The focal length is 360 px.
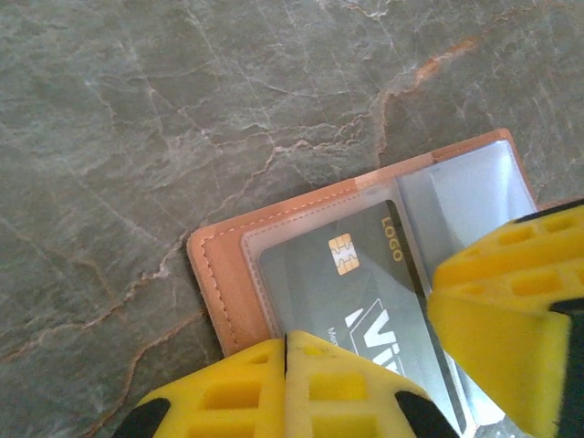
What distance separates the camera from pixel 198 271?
92mm

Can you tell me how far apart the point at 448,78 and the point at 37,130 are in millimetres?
155

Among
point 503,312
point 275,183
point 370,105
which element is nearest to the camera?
point 503,312

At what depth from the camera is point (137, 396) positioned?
8.4 centimetres

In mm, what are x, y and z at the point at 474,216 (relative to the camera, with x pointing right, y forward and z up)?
(75, 143, 1)

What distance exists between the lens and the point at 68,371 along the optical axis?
3.08 inches

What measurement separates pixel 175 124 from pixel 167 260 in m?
0.036

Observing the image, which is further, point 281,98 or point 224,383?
point 281,98

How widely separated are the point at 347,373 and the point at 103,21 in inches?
4.03

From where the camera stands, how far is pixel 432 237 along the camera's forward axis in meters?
0.129

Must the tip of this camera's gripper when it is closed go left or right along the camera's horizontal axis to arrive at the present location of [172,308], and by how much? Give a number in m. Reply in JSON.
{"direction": "left", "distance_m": 0.030}

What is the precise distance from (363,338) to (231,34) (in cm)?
10.1

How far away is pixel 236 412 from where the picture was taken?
5.9cm

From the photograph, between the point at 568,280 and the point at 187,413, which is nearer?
the point at 187,413

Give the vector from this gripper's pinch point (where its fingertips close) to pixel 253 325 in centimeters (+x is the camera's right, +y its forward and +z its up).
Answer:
(-1.0, 0.2, 0.7)

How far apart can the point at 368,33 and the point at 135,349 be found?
13.3 cm

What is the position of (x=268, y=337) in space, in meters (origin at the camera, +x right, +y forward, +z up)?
(-0.005, 0.097, -0.032)

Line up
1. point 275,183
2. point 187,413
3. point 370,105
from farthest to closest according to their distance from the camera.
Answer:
point 370,105
point 275,183
point 187,413

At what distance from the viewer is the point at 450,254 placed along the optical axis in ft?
0.435

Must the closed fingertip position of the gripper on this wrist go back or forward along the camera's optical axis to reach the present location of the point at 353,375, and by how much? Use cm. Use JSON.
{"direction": "back", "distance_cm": 2.3}

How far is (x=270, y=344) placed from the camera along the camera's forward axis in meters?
0.083

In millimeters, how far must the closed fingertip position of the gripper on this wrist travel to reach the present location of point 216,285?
26

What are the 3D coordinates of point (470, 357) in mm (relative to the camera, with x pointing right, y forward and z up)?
(49, 96, -37)

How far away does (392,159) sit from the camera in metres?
0.134

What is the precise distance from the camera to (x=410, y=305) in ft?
0.389

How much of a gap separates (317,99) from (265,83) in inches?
0.76

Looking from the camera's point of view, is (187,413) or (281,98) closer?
(187,413)
